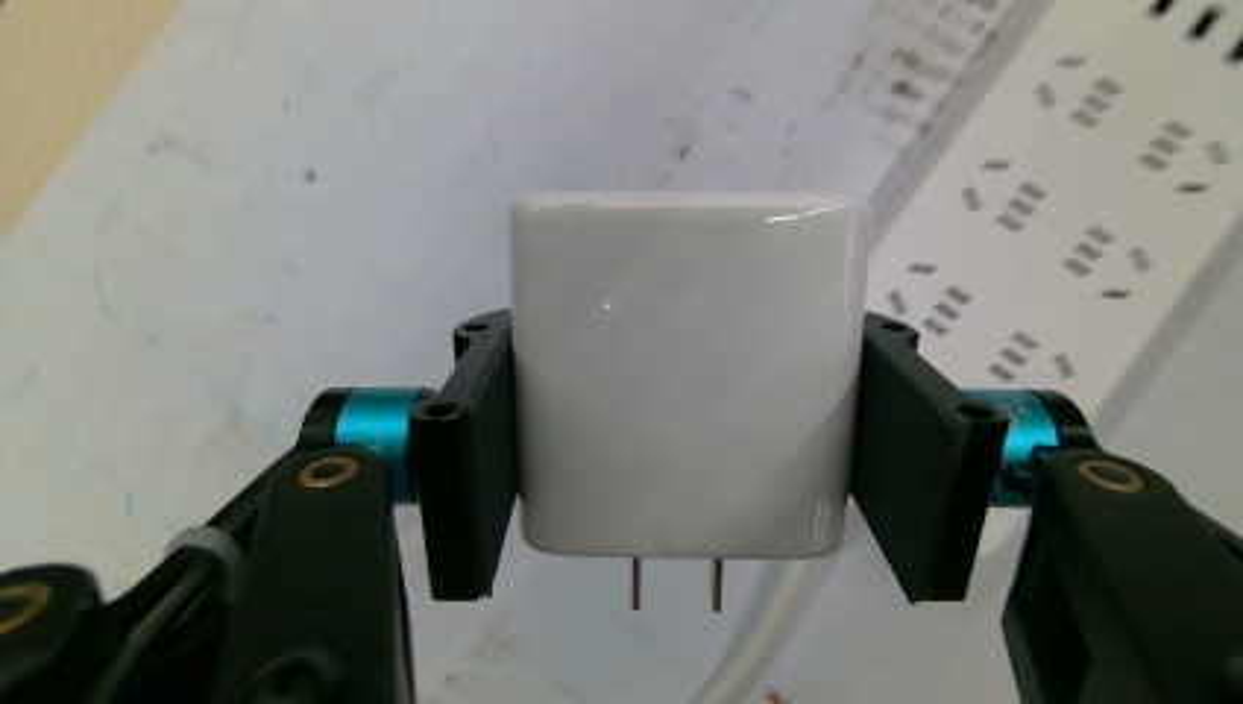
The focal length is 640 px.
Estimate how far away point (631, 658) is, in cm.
23.1
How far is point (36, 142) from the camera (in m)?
0.27
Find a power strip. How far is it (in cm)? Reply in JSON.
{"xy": [1083, 189], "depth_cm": 20.4}
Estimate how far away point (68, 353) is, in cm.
25.6
